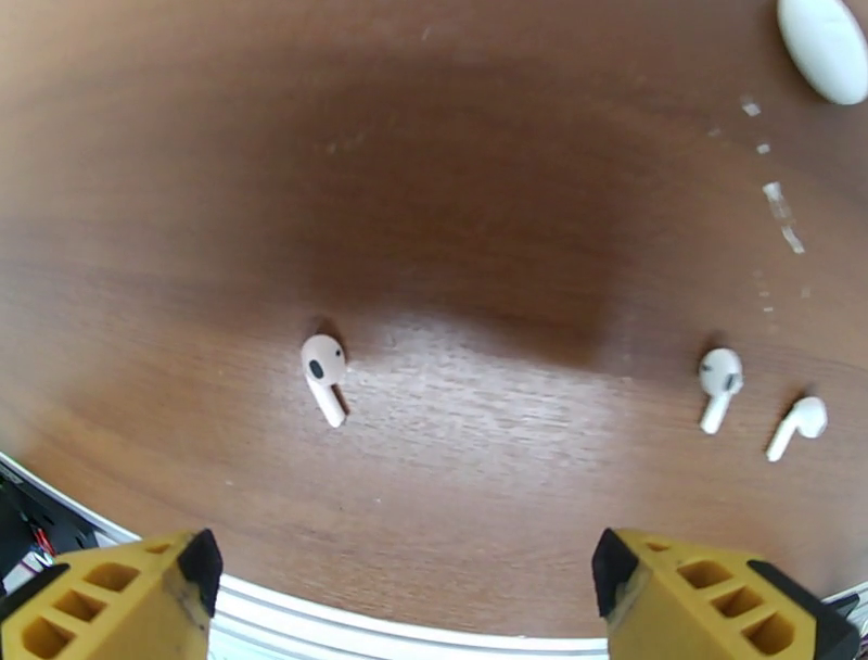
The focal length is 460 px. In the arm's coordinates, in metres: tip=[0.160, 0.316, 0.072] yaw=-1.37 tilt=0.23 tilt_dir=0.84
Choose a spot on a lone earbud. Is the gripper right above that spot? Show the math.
Lone earbud: at (323, 376)
Where the gripper would land: (449, 426)
Offset right in the picture ≈ -0.037 m
Offset up in the picture ≈ 0.022 m
Picture right, in the arm's axes = (cos(yaw), sin(yaw)) = (cos(-1.37), sin(-1.37)) = (0.199, -0.980)
Picture up, in the arm's axes = (-sin(yaw), cos(yaw)) = (0.980, 0.199)
Move = offset right × picture right + offset up × picture up = -0.037 × (0.199, -0.980) + 0.022 × (0.980, 0.199) = (0.014, 0.041) m
Target = tip + move = (0.160, 0.316) + (0.014, 0.041) = (0.174, 0.357) m
Distance to move = √(0.014² + 0.041²) = 0.043 m
Lined up (within 0.02 m)? 0.043 ≥ 0.02, so no
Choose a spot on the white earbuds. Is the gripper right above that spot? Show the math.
White earbuds: at (719, 382)
Where the gripper would land: (449, 426)
Offset right in the picture ≈ 0.091 m
Offset up in the picture ≈ 0.021 m
Picture right, in the arm's axes = (cos(yaw), sin(yaw)) = (cos(-1.37), sin(-1.37)) = (0.199, -0.980)
Picture up, in the arm's axes = (-sin(yaw), cos(yaw)) = (0.980, 0.199)
Move = offset right × picture right + offset up × picture up = 0.091 × (0.199, -0.980) + 0.021 × (0.980, 0.199) = (0.039, -0.085) m
Target = tip + move = (0.160, 0.316) + (0.039, -0.085) = (0.199, 0.231) m
Distance to move = √(0.039² + (-0.085)²) = 0.094 m
Lined up (within 0.02 m)? 0.094 ≥ 0.02, so no
